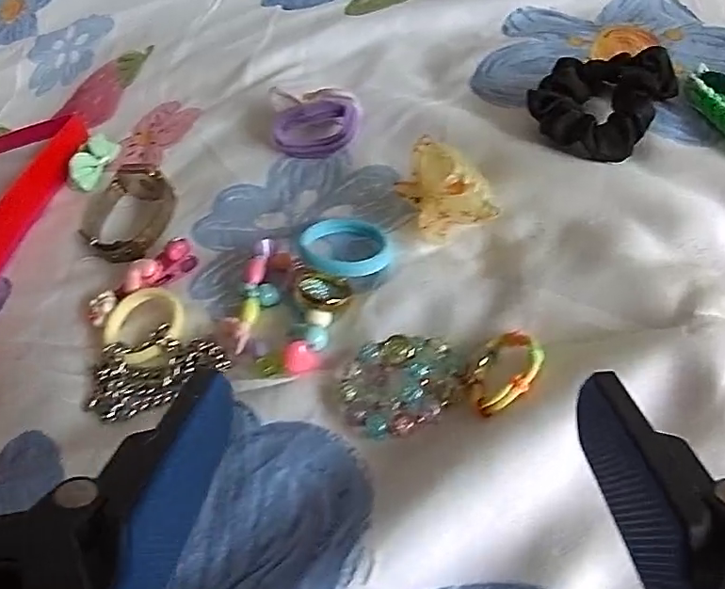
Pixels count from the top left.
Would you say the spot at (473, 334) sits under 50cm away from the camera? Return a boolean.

True

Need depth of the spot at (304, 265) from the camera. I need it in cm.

23.7cm.

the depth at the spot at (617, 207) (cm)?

22.0cm.

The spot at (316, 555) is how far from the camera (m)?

0.154m.

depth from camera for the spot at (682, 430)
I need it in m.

0.150m.

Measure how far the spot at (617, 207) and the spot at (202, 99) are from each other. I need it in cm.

27.2cm.

